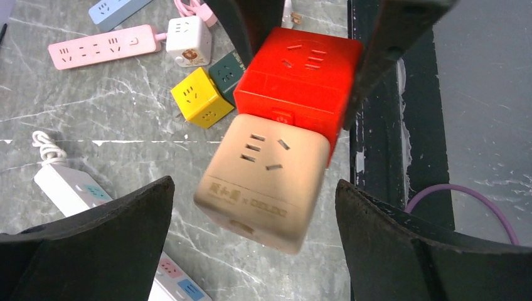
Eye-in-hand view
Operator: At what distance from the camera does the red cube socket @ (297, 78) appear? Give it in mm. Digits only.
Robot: 146
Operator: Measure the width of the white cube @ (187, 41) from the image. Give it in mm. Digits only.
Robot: 72
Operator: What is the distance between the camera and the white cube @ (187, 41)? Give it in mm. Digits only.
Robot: 414
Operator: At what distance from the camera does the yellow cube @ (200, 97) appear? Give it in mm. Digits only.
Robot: 379
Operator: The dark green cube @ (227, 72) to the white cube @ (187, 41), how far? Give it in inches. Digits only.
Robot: 3.5
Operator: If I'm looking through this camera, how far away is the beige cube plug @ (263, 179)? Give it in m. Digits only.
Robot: 0.132
